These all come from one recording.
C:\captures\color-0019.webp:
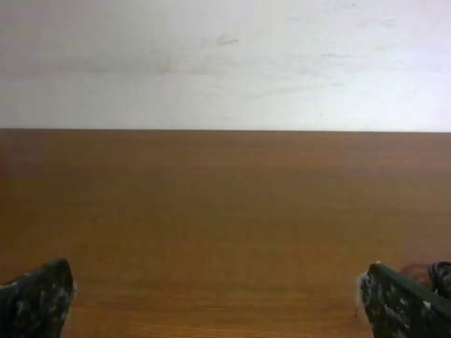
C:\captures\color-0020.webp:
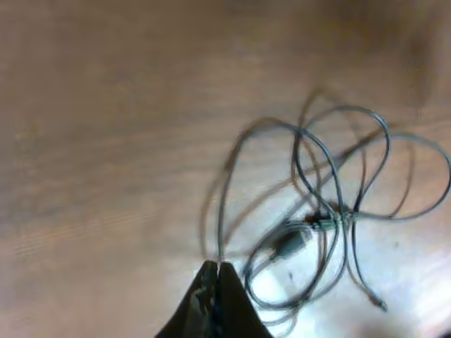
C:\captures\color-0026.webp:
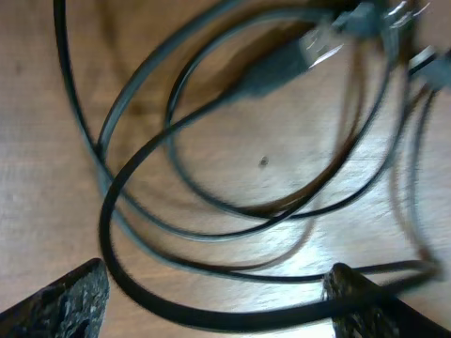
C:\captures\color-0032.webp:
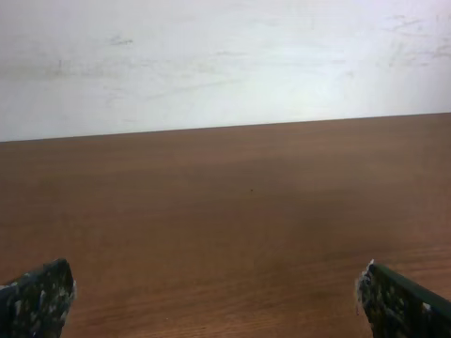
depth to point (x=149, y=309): 26.9 centimetres
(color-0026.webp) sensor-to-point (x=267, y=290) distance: 18.2 centimetres
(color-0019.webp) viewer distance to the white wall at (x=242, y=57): 55.4 centimetres
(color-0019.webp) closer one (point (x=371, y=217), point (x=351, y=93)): point (x=371, y=217)
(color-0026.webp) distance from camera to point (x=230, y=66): 12.4 centimetres
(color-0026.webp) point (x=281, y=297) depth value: 18.7 centimetres
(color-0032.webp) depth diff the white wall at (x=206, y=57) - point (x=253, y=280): 26.8 centimetres
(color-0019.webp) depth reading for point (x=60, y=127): 64.5 centimetres
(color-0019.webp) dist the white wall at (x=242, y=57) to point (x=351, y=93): 21.4 centimetres
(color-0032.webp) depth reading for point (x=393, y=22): 59.5 centimetres
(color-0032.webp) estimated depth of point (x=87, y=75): 54.3 centimetres
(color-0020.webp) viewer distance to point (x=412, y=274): 37.7 centimetres
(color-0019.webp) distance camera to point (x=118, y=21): 53.5 centimetres
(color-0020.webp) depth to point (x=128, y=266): 21.1 centimetres
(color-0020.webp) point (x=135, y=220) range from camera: 20.9 centimetres
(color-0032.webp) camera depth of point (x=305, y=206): 39.8 centimetres
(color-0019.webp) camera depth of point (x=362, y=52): 53.6 centimetres
